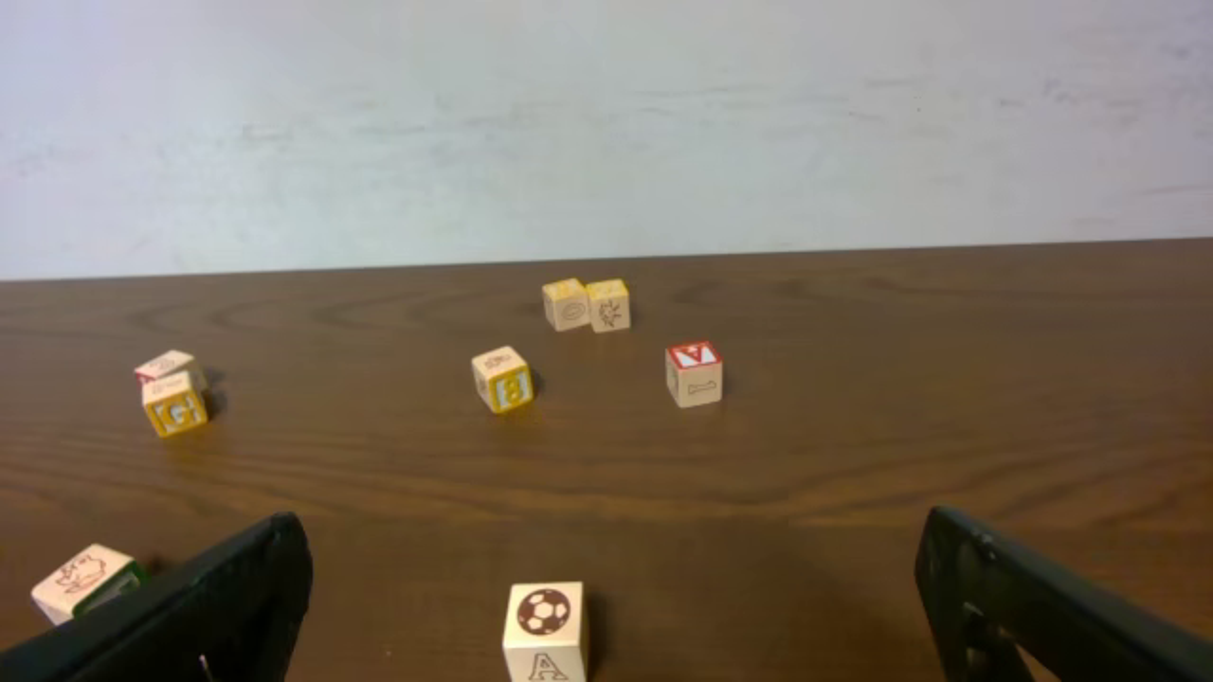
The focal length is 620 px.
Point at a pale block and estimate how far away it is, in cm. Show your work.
Pixel: (692, 358)
Opposite edges: (691, 344), (698, 404)
Apparent size = sqrt((698 - 691)^2 + (404 - 344)^2) = 60 px
Real size: about 3.9 cm
Depth = focal length * real size / apparent size = 620 * 3.9 / 60 = 40.3 cm
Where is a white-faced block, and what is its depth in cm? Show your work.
Pixel: (544, 643)
Opposite edges: (505, 631), (586, 631)
Apparent size = 586 - 505 = 81 px
Real size: about 3.2 cm
Depth = focal length * real size / apparent size = 620 * 3.2 / 81 = 24.5 cm
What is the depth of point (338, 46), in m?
0.539
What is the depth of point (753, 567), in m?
0.288
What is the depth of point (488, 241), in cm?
61.6
